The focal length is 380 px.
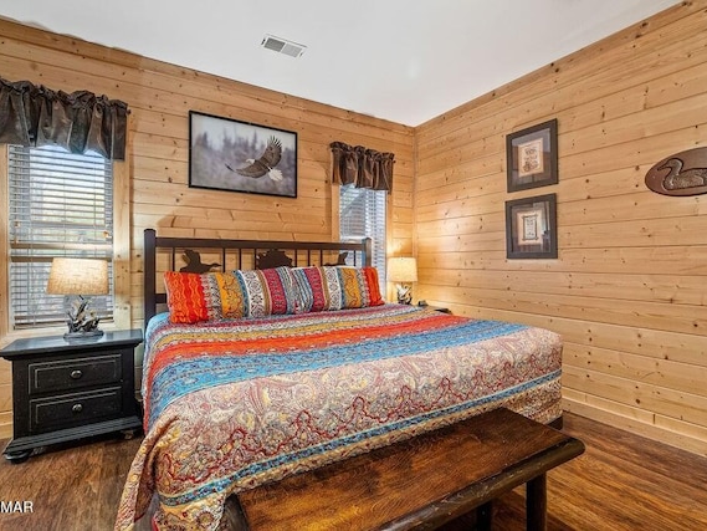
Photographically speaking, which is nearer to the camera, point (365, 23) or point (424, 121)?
point (365, 23)

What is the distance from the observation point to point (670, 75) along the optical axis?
230cm

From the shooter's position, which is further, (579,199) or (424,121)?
(424,121)

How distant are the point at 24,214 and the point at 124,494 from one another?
2434mm

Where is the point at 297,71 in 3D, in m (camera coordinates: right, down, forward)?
(-0.45, -1.59, 3.15)

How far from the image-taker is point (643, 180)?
2415 mm

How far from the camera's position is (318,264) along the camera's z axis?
12.1 feet

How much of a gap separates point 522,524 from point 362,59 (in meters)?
3.11

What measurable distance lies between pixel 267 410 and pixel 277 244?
2.37 m

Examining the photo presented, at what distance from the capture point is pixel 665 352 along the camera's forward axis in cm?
232

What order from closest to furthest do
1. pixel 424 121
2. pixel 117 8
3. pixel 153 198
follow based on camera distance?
pixel 117 8 < pixel 153 198 < pixel 424 121

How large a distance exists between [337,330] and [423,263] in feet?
7.66

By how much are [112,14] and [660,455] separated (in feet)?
14.2

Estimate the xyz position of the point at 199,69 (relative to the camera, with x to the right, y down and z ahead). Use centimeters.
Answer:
(-125, -161, 318)

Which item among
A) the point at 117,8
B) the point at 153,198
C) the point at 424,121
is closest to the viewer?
the point at 117,8

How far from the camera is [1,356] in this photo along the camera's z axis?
7.28 feet

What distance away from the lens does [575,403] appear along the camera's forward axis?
2.81m

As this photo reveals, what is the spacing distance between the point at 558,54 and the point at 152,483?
358cm

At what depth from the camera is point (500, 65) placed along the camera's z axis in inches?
119

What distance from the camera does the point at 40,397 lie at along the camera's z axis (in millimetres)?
2338

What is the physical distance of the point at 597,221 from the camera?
2.67m

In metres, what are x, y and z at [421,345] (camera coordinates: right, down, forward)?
(0.33, 0.38, 1.82)

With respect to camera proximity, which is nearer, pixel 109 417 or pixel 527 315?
pixel 109 417
